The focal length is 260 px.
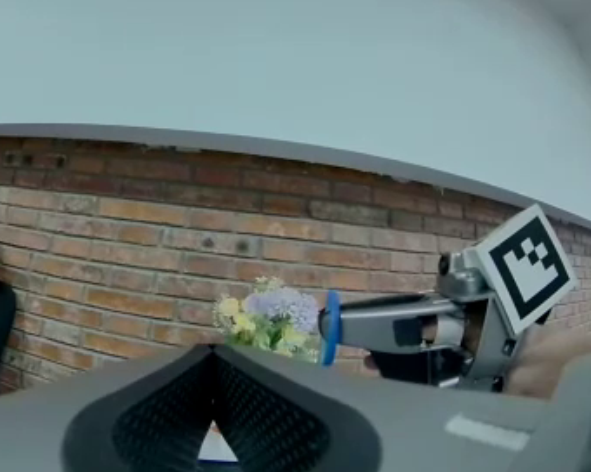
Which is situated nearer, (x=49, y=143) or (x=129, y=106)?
(x=129, y=106)

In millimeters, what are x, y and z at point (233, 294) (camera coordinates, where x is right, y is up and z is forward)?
(-143, -143, 616)

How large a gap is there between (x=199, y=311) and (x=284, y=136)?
1.473ft

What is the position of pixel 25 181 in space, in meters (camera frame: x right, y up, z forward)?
(-0.725, 0.145, 0.457)

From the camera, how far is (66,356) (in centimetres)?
47.2

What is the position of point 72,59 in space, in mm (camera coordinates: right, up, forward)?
(-518, 445, 402)

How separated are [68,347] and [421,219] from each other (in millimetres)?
1041

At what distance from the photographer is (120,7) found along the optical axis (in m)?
0.45

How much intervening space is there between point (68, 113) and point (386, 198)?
0.85 metres

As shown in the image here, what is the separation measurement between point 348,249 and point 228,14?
27.22 inches

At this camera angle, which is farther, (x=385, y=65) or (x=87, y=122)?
(x=385, y=65)

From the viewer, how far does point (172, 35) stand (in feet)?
1.59

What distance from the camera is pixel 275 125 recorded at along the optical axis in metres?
0.54

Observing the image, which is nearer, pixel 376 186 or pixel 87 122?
pixel 87 122

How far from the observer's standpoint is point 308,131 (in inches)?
21.99

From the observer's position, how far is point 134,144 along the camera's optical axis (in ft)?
1.85

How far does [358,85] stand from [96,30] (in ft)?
2.29

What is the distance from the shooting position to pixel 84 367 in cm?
48.5

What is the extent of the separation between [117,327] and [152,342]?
0.10m

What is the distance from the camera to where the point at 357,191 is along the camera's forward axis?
73.6cm

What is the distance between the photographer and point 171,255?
0.58m
